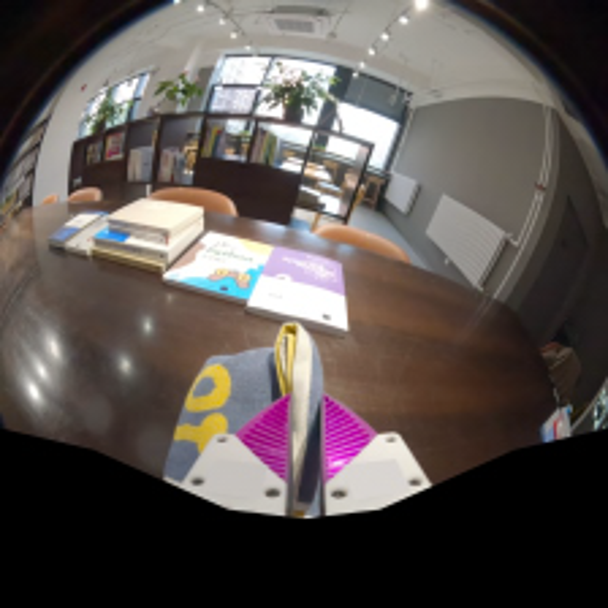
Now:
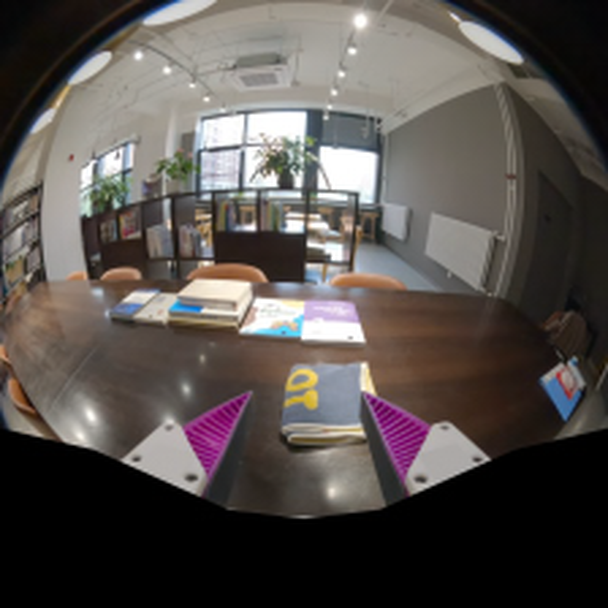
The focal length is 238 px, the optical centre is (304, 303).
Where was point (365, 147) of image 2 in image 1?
[388, 115]
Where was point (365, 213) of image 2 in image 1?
[371, 177]
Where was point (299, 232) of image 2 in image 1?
[295, 171]
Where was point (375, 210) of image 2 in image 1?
[383, 177]
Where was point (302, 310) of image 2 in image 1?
[265, 259]
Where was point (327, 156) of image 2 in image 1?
[345, 111]
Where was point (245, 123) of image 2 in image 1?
[269, 66]
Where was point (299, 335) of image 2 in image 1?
[247, 297]
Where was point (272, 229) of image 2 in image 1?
[264, 162]
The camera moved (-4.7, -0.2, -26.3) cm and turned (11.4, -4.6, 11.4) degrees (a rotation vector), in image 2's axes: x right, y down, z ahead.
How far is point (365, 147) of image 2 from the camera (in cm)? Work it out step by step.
Match in image 1: (388, 115)
Lens distortion: too large to triangulate
Depth ~ 507.7 cm
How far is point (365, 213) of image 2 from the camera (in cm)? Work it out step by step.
Match in image 1: (371, 177)
Lens distortion: too large to triangulate
Depth ~ 557.6 cm
